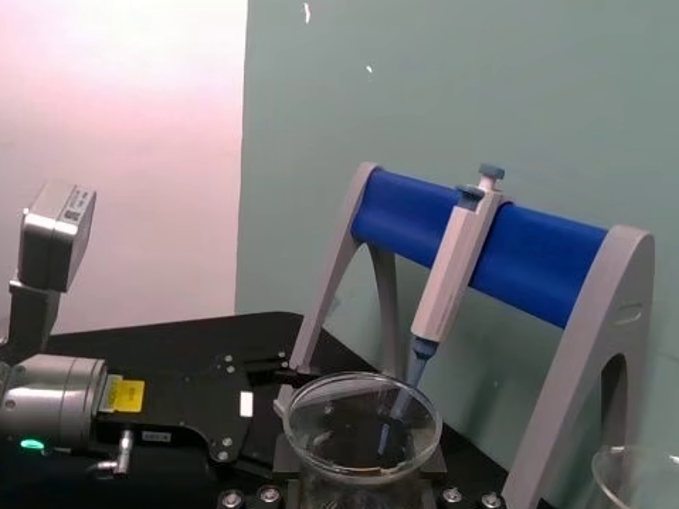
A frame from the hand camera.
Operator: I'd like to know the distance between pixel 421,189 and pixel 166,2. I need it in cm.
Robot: Approximately 66.0 cm
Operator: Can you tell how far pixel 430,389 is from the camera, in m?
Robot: Approximately 0.632 m
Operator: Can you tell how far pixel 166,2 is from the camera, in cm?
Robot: Approximately 91.5 cm
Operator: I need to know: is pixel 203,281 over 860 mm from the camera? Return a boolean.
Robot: True
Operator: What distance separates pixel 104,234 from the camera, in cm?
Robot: Approximately 98.1 cm
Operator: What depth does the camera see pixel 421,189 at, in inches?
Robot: Approximately 19.1 in
